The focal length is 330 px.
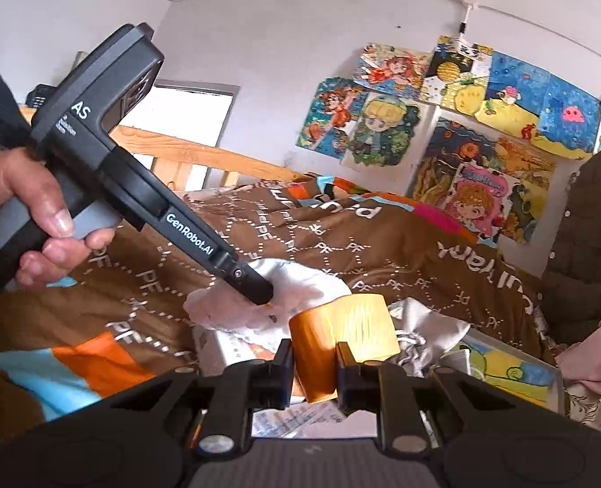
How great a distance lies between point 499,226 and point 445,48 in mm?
804

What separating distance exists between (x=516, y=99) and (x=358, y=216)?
2.974 ft

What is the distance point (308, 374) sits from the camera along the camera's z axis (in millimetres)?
123

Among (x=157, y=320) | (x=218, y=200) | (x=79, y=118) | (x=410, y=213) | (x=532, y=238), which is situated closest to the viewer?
(x=79, y=118)

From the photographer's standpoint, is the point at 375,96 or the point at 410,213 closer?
the point at 410,213

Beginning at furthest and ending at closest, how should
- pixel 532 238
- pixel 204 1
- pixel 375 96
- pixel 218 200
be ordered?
pixel 204 1, pixel 375 96, pixel 532 238, pixel 218 200

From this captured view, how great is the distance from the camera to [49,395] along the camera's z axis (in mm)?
167

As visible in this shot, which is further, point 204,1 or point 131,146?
point 204,1

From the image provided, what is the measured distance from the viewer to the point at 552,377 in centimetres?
42.5

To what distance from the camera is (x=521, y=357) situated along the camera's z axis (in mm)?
480

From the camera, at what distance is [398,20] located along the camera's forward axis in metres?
1.242

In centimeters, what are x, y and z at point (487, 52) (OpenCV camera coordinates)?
(78.4, -84.1, 106.7)

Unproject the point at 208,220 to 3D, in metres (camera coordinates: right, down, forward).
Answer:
(-0.162, -0.042, 0.562)

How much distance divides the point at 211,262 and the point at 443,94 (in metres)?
1.339

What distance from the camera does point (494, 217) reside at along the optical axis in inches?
43.17

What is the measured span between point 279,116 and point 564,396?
5.161 feet

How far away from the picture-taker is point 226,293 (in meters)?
0.231

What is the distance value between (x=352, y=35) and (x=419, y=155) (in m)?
0.708

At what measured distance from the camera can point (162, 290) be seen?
402mm

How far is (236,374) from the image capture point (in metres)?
0.087

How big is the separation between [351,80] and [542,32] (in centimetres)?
96.3

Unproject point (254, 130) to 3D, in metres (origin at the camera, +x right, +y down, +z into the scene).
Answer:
(-0.237, -0.586, 1.623)

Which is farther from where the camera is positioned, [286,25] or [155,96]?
[155,96]
